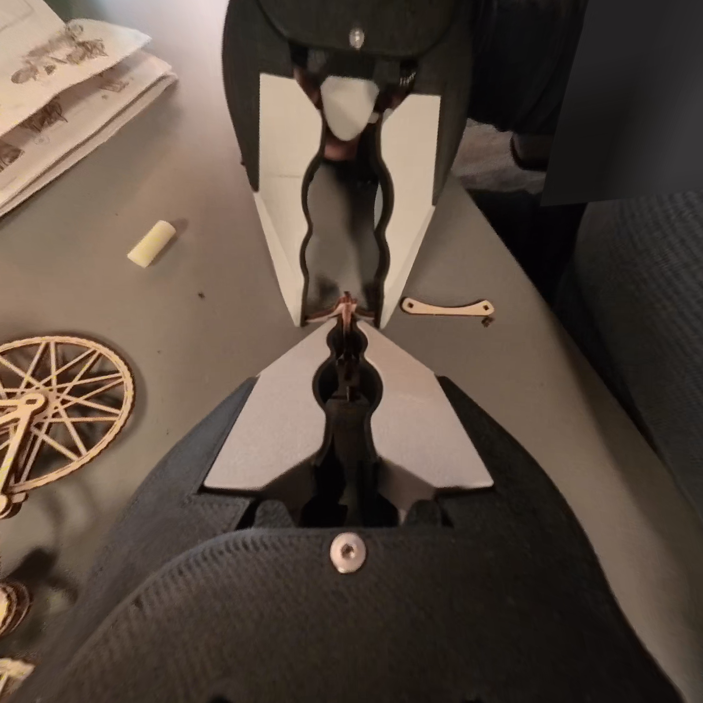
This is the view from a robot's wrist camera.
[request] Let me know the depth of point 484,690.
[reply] 3.7 centimetres or so.
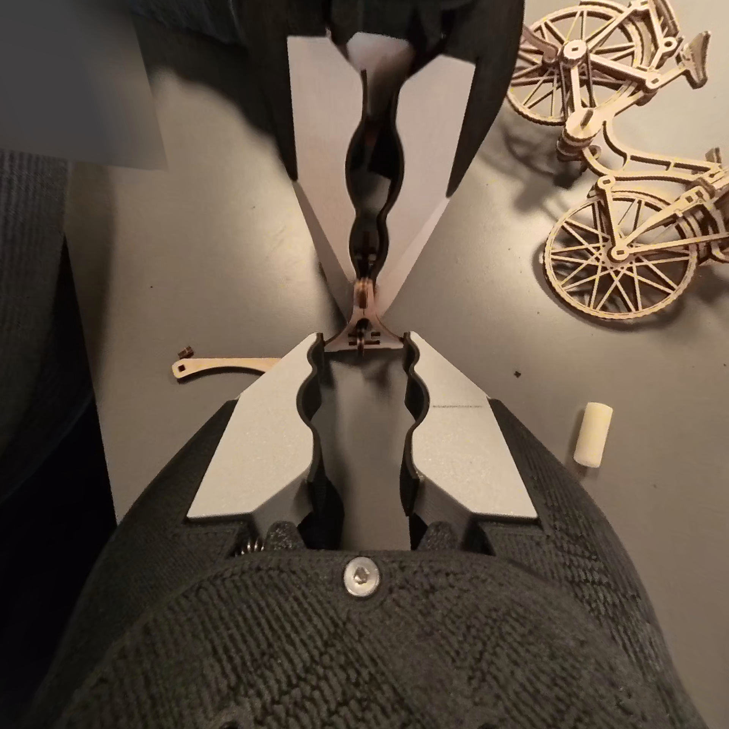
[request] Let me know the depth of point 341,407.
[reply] 14.6 centimetres or so.
